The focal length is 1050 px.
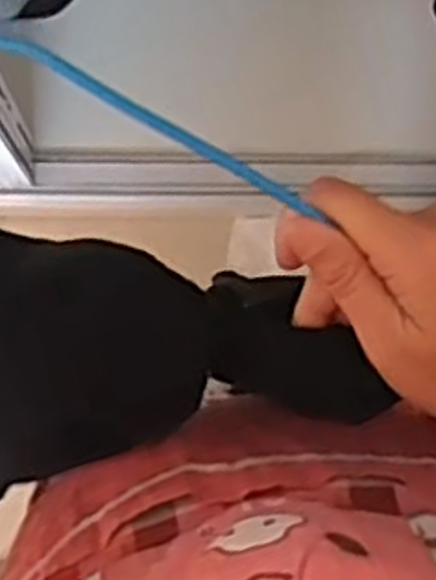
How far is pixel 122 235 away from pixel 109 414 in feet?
3.00

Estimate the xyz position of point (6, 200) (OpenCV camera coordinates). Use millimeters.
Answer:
(-274, -115, 1343)

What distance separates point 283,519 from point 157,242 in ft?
3.22

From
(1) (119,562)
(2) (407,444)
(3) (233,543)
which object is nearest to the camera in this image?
(3) (233,543)

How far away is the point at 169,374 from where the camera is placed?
0.46 m

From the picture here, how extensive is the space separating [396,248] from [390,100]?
1.14m

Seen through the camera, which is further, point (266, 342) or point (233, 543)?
point (266, 342)

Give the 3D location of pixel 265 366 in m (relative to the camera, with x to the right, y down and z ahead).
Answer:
(0.019, 0.032, 0.452)

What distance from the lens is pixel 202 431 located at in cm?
49.7

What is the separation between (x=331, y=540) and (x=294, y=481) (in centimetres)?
8.8

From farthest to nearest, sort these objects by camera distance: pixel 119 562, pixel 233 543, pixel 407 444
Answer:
pixel 407 444
pixel 119 562
pixel 233 543

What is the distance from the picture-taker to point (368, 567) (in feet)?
1.14

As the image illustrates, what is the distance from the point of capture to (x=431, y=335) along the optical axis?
39.0 cm

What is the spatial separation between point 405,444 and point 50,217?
0.92 m

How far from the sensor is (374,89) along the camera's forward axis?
58.52 inches

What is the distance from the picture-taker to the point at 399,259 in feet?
1.28

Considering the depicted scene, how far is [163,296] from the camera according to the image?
0.45m

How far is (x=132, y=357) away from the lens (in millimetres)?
454

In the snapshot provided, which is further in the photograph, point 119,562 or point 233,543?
point 119,562

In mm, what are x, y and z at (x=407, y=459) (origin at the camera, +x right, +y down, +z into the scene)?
(83, 74, 489)

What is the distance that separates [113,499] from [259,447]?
0.07 metres

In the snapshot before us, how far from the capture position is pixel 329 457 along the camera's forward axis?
0.48 metres
